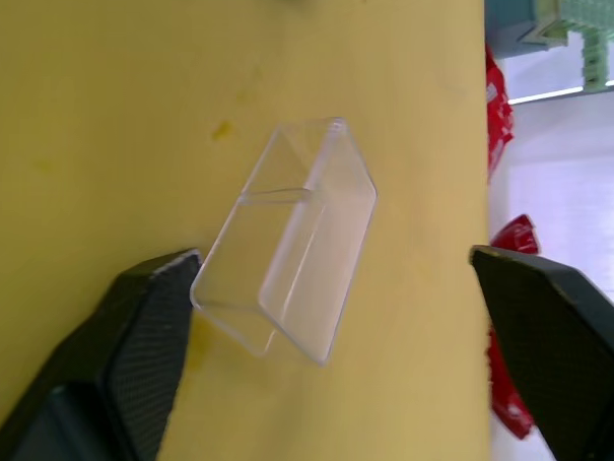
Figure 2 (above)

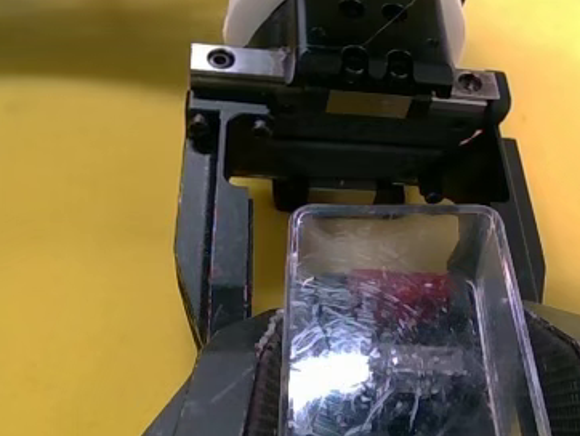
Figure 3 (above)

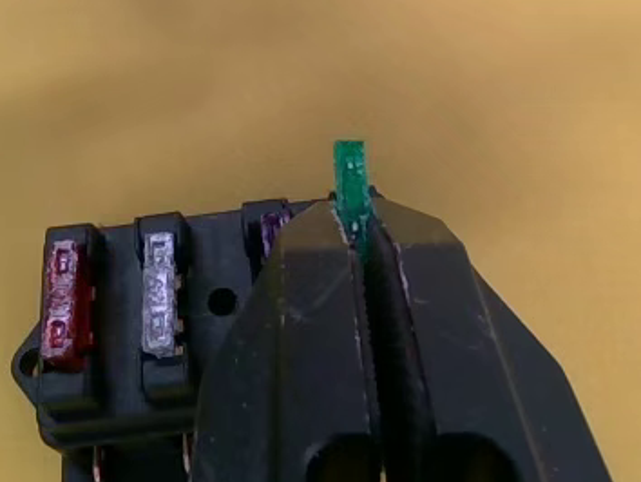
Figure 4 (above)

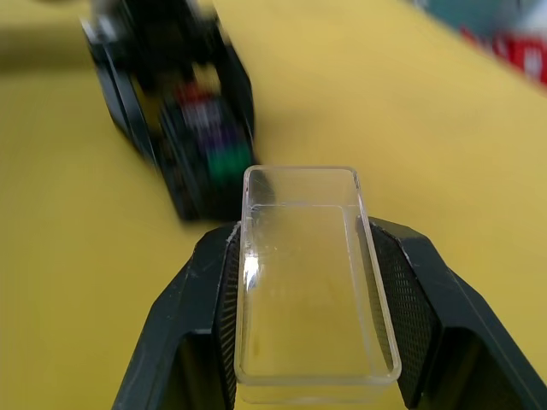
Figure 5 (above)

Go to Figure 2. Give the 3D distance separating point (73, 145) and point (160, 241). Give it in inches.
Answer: 1.0 inches
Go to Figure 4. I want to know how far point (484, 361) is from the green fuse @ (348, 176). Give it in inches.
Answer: 1.8 inches
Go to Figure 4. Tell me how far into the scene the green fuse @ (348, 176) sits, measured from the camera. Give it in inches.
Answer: 4.2 inches
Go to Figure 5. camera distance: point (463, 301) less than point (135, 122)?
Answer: Yes
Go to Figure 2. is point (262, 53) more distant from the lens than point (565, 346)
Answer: Yes
